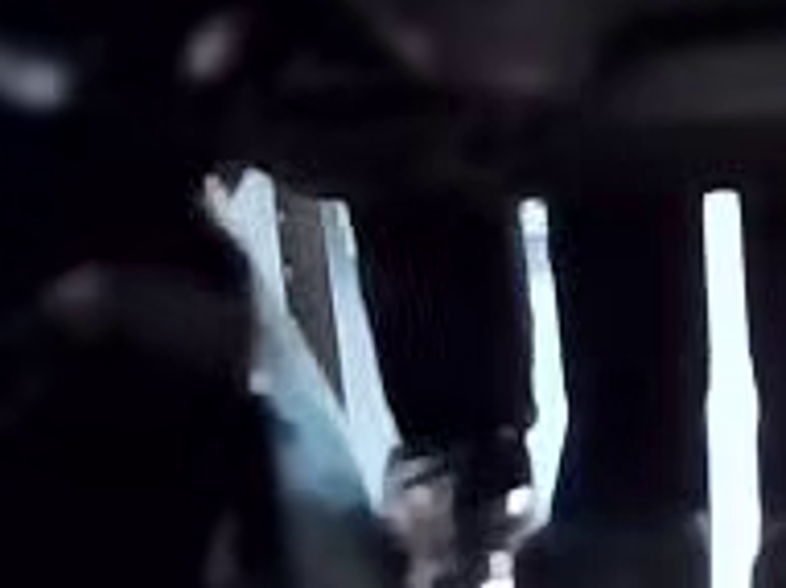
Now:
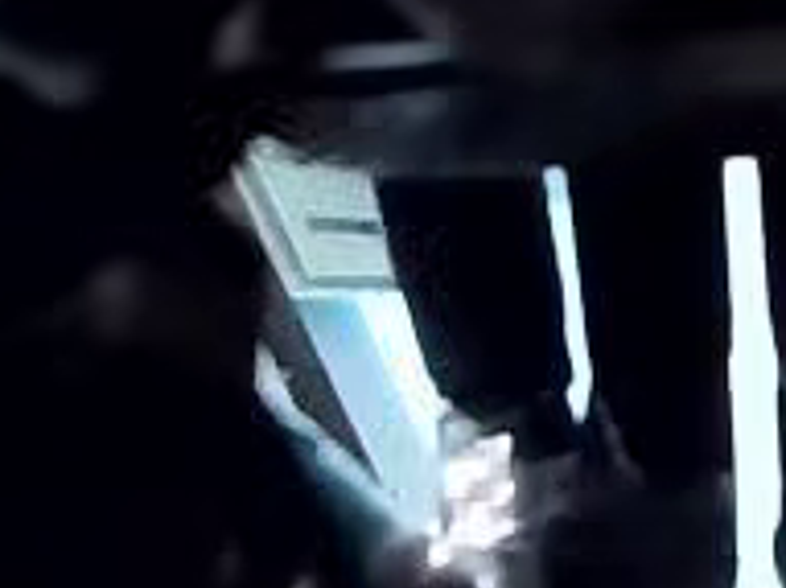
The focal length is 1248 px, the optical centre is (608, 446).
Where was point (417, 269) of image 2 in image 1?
moved
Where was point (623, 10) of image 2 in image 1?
on the gripper
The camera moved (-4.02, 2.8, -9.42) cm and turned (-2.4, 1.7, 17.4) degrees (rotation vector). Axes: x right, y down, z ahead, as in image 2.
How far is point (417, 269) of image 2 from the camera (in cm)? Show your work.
Same point in image 1: it moved, so can't triangulate
Depth ≈ 11.1 cm
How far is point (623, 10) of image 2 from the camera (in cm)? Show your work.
Same point in image 1: it moves with the camera, so can't triangulate
Depth ≈ 5.8 cm
